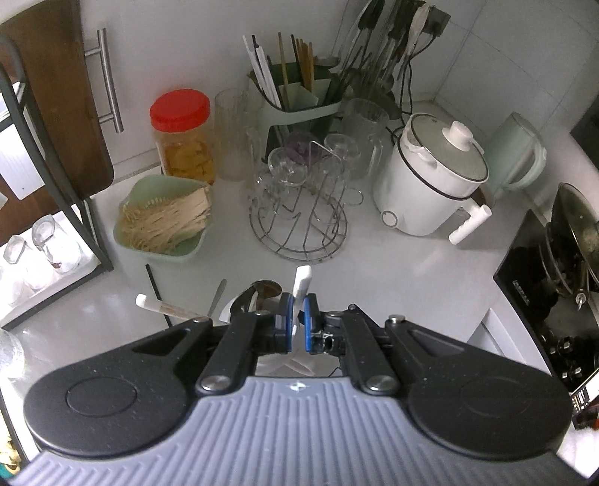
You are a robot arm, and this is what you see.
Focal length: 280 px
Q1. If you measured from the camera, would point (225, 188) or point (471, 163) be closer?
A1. point (471, 163)

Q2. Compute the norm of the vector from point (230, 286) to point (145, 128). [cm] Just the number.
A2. 29.6

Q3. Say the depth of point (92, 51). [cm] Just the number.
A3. 21.3

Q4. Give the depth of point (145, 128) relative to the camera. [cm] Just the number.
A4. 39.4

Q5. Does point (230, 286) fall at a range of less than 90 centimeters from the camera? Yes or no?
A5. Yes

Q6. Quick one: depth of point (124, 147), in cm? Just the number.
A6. 39.3

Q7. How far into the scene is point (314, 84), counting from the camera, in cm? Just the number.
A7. 45.8

